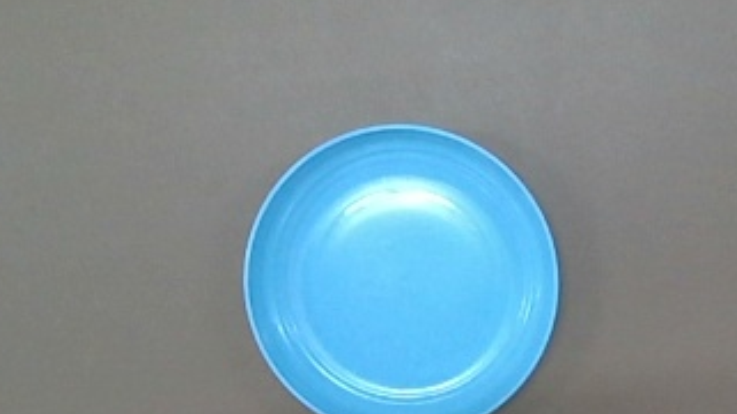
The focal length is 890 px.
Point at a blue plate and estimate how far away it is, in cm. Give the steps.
Position in the image: (402, 279)
Opposite edges: (244, 281), (559, 281)
Apparent size = 559 - 244 = 315 px
Physical size ~ 19.8 cm
Distance = focal length * physical size / apparent size = 890 * 19.8 / 315 = 55.9 cm
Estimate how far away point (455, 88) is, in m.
0.565
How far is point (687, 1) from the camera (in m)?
0.556
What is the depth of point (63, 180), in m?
0.573
